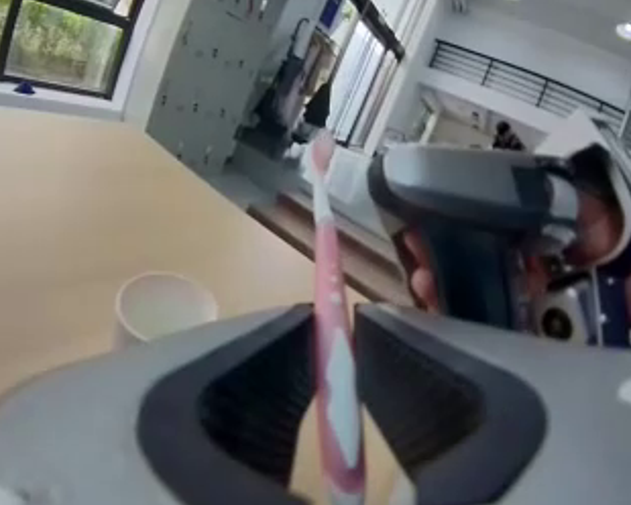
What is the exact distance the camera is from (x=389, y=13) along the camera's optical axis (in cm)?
408.7

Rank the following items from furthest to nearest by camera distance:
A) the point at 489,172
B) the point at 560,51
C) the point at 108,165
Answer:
1. the point at 560,51
2. the point at 108,165
3. the point at 489,172

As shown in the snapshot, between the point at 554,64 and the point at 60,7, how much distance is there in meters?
6.727

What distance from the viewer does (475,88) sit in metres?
4.588

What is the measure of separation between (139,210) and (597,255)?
1.829ft

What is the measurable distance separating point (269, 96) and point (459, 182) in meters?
3.130

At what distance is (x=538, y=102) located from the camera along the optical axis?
4.199 m

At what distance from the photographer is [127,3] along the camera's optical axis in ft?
5.282

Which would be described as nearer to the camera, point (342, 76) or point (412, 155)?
point (412, 155)

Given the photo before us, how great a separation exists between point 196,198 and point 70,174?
9.52 inches

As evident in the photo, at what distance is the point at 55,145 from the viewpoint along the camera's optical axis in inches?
19.00

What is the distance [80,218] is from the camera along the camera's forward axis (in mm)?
382

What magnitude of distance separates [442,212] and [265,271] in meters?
0.401

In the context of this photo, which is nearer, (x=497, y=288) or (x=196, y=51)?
(x=497, y=288)

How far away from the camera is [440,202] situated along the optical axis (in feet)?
0.379

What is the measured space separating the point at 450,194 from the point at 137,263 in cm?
38.9

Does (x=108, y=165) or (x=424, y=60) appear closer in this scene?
(x=108, y=165)

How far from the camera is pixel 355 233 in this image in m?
2.350

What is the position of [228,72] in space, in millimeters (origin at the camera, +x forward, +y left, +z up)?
(1996, 678, 1330)

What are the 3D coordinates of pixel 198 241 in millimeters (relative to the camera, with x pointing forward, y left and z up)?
(480, 185, 12)

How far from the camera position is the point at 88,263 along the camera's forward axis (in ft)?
1.094

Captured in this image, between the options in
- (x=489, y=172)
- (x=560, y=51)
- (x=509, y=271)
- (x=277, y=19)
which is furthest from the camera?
(x=560, y=51)

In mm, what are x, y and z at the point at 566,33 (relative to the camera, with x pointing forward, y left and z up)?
(3430, -4426, 3393)
